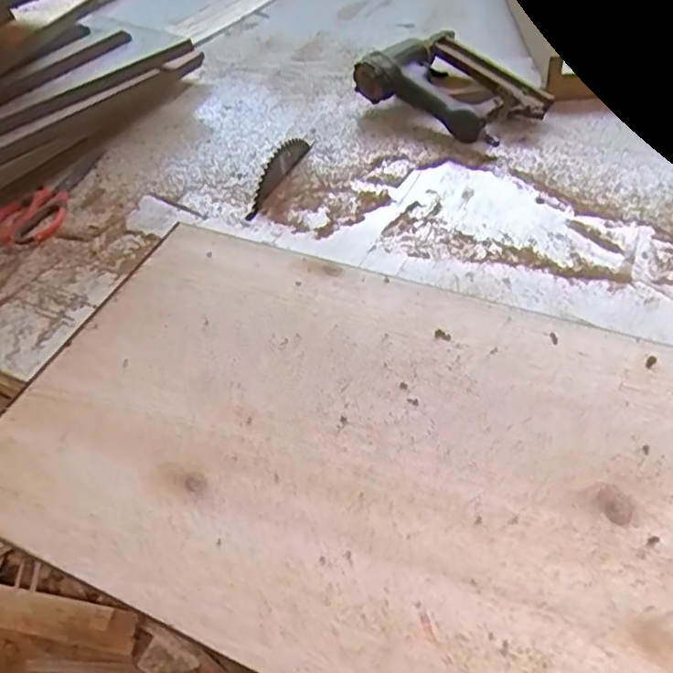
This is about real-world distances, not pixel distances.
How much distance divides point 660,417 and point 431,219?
32.7cm

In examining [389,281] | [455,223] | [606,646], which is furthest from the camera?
[455,223]

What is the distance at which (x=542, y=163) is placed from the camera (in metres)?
0.75

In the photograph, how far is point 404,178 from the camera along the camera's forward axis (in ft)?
2.49

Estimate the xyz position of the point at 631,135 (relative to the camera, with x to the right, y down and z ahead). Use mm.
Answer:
(372, -253, 775)

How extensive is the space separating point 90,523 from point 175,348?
0.568 ft

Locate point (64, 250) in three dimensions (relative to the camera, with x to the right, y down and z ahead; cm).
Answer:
(-31.2, -9.9, 70.4)

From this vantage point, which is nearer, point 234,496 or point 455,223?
point 234,496

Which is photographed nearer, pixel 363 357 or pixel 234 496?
pixel 234 496

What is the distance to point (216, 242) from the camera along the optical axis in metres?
0.67

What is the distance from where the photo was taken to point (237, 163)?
0.80 m

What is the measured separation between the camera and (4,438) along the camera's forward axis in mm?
528

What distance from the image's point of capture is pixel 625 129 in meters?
0.79

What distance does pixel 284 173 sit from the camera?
768 millimetres

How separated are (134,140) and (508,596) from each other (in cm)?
74.6

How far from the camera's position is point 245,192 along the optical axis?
0.77 meters

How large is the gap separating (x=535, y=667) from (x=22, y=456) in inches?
16.69

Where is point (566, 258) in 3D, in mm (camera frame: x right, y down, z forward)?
(240, -82, 641)

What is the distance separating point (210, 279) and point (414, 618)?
1.231 ft

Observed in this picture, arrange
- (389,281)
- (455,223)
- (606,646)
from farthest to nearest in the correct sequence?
(455,223), (389,281), (606,646)

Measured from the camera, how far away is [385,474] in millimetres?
479

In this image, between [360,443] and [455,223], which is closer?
[360,443]

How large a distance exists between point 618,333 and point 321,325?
268 mm
